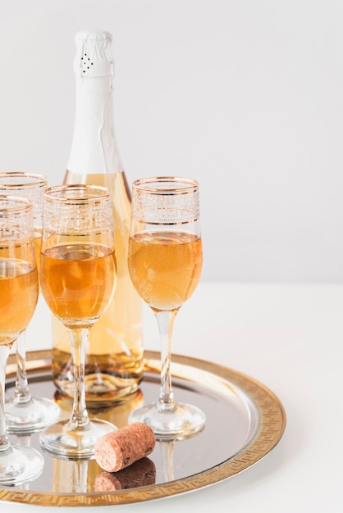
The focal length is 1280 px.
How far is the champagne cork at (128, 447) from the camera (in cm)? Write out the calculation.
Opposite edges: (96, 462), (154, 433)
Physical size ≈ 4.6 cm
Apparent size = √((154 - 96)² + (462 - 433)²) = 65 px
Distance = focal length · physical size / apparent size = 1280 · 4.6 / 65 = 90.6 cm
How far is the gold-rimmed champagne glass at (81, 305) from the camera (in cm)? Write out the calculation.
Opposite edges: (77, 185), (77, 458)
Physical size ≈ 19.4 cm
Apparent size = 458 - 185 = 273 px
Distance = focal length · physical size / apparent size = 1280 · 19.4 / 273 = 91.0 cm
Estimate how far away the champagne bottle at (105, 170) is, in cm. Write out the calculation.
Opposite edges: (98, 30), (96, 402)
Physical size ≈ 30.9 cm
Apparent size = √((98 - 96)² + (402 - 30)²) = 372 px
Distance = focal length · physical size / apparent size = 1280 · 30.9 / 372 = 106.3 cm
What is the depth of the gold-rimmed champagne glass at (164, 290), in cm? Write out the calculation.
Opposite edges: (166, 176), (169, 439)
Physical size ≈ 19.7 cm
Apparent size = √((169 - 166)² + (439 - 176)²) = 263 px
Distance = focal length · physical size / apparent size = 1280 · 19.7 / 263 = 95.9 cm
